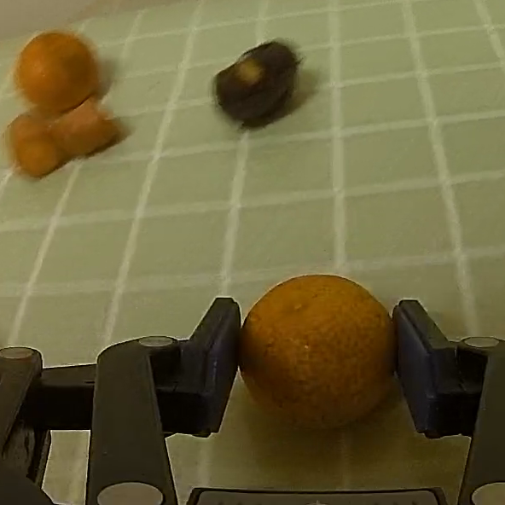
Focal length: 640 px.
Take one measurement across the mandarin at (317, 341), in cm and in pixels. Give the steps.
Physical size ≈ 3.3 cm
Endpoints: (317, 275), (317, 429)
Size in the image = 429 - 275 = 154 px
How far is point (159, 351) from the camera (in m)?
0.097
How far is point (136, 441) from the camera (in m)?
0.069
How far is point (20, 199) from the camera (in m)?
0.256
